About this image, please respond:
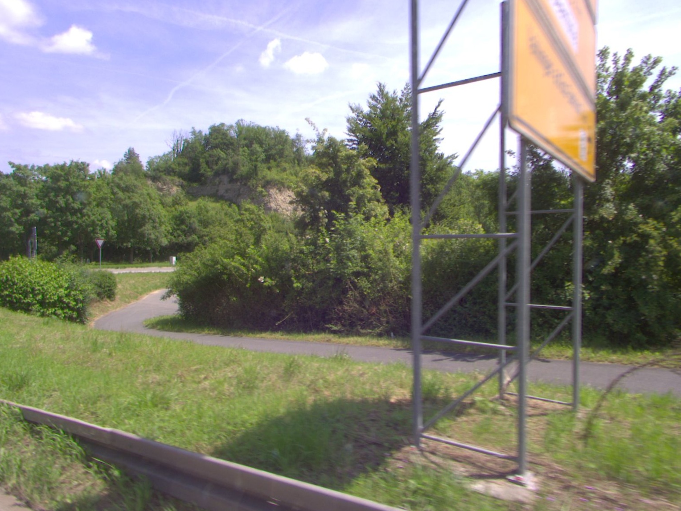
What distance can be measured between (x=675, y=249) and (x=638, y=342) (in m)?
2.07

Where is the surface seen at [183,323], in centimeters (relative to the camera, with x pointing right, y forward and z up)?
(-725, 2043, -301)

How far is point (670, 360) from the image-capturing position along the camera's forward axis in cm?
752

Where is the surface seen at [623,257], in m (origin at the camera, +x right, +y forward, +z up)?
(5.95, 9.02, -0.05)

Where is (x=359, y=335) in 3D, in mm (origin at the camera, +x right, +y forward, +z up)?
(571, 13086, -2305)

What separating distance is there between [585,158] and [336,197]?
12557 mm

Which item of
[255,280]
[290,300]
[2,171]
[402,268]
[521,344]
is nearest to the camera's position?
[521,344]

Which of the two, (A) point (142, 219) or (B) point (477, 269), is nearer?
(B) point (477, 269)

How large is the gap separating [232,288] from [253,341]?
545 centimetres

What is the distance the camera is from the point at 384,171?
2530cm

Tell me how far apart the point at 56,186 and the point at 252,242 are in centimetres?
5153

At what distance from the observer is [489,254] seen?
1152 centimetres

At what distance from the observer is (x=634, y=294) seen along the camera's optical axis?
351 inches

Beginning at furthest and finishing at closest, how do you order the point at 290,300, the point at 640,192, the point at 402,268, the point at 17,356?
the point at 290,300 → the point at 402,268 → the point at 640,192 → the point at 17,356

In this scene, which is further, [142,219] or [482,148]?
[142,219]

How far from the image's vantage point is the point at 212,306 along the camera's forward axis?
18889mm

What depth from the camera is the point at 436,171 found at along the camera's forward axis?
86.3ft

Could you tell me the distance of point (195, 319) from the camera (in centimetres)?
2014

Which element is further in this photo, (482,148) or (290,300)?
(290,300)

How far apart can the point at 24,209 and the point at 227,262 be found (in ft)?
161

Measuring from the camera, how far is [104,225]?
56633mm

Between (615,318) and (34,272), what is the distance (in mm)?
16086

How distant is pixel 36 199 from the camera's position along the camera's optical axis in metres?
53.8
